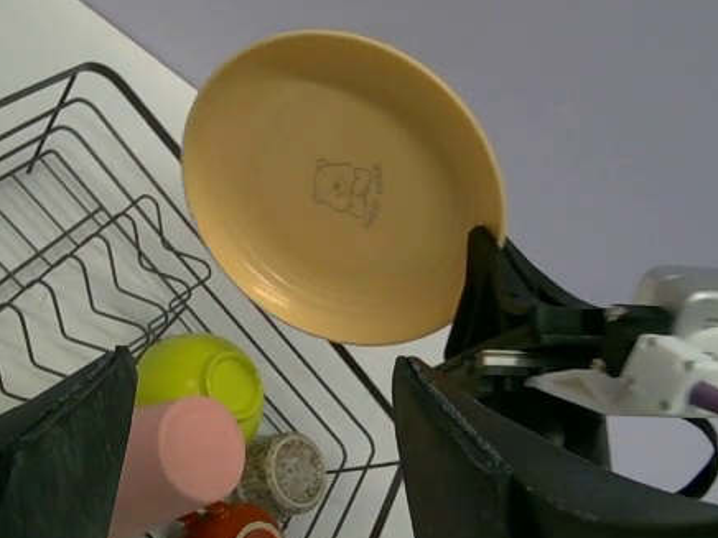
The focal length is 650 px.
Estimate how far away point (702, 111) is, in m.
0.635
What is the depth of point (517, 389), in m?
0.258
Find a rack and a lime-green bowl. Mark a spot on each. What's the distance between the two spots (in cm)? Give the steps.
Rack: pixel (20, 241), depth ~ 49.8 cm
Lime-green bowl: pixel (193, 364), depth ~ 47.8 cm
Difference across the image ~ 16.6 cm
Depth difference = 49.8 - 47.8 = 2.0 cm
Distance = sqrt(difference across the image**2 + depth difference**2) = sqrt(16.6**2 + 2.0**2) = 16.7 cm
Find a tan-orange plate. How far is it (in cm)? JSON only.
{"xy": [343, 178], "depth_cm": 38.5}
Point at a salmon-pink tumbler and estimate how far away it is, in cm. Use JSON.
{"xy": [185, 454], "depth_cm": 35.1}
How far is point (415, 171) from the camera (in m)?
0.364
